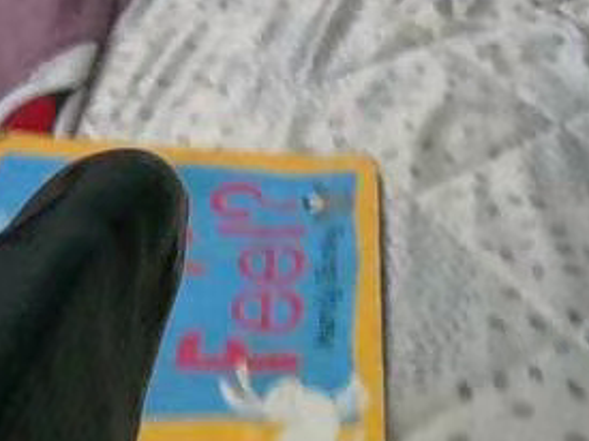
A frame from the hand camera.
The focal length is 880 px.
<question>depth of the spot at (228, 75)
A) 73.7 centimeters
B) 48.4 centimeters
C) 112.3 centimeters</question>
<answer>B)</answer>
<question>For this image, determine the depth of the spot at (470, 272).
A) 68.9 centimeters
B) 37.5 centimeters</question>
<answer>B)</answer>
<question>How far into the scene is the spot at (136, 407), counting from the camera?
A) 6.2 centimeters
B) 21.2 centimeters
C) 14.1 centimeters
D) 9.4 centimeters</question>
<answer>D)</answer>
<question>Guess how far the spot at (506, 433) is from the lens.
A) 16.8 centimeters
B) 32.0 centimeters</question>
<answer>B)</answer>
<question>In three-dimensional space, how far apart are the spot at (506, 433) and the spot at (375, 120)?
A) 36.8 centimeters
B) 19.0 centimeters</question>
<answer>B)</answer>
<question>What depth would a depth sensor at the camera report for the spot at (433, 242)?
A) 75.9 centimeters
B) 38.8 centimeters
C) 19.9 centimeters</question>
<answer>B)</answer>
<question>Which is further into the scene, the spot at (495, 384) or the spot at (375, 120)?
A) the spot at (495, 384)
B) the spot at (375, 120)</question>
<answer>B)</answer>
